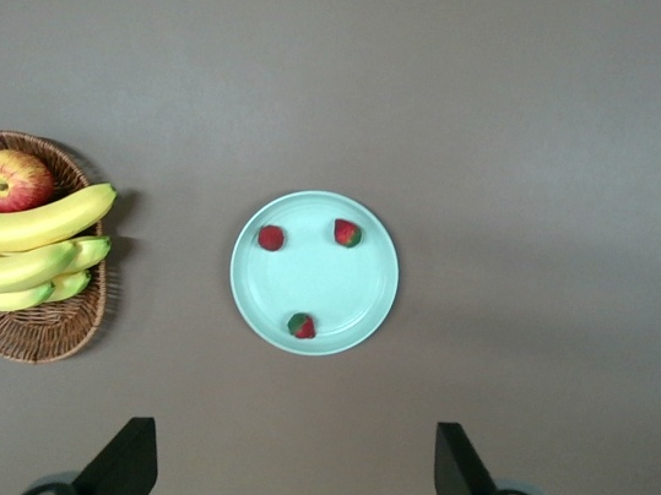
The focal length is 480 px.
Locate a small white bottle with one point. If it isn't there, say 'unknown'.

unknown

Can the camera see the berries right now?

Yes

